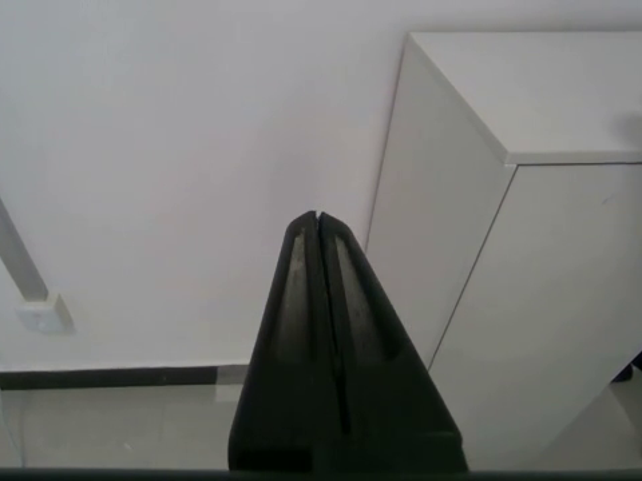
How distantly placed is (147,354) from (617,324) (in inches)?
35.78

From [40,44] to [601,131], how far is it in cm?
63.9

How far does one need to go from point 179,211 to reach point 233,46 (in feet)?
0.97

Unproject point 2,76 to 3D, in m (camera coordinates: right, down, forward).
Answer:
(-0.434, -0.223, 0.555)

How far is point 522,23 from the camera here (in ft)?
2.00

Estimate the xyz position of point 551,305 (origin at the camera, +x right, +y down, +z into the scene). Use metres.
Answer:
(0.248, 0.070, 0.495)

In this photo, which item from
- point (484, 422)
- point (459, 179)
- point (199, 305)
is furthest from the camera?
point (199, 305)

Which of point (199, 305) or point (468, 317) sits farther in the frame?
point (199, 305)

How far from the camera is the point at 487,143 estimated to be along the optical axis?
394 millimetres

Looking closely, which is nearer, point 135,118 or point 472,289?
point 472,289

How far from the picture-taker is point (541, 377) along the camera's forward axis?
620mm

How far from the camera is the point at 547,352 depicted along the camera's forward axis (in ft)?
1.88

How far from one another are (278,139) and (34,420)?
92.3 cm

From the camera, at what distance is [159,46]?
0.56 metres

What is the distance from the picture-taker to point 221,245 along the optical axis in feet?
2.64

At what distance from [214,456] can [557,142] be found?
0.96m

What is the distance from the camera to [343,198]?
764mm

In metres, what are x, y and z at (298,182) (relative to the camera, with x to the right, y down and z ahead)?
(-0.039, -0.097, 0.730)

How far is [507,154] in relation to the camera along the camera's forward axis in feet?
1.19

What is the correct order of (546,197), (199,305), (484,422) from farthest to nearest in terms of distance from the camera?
(199,305) → (484,422) → (546,197)

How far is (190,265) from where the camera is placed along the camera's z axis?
0.83m

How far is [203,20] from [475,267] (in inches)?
17.56

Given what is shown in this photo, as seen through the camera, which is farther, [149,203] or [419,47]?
[149,203]
